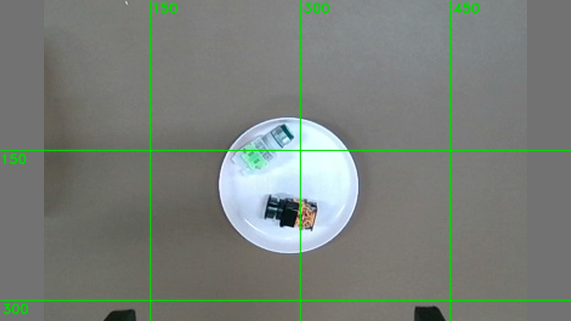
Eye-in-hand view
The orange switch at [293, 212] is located 449 millimetres from the end effector's fingertips.
